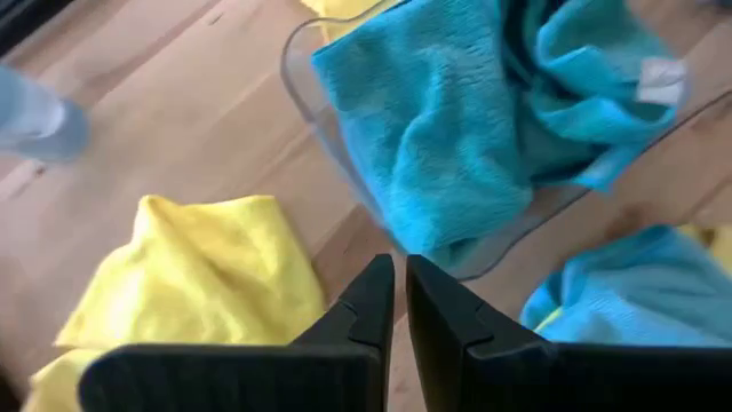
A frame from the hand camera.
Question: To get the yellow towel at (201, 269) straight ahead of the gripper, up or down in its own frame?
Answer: You'd move down.

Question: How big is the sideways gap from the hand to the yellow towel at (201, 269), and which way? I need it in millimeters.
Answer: 132 millimeters left, more or less.

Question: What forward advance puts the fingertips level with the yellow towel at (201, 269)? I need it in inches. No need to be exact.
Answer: About 6 inches along the axis.

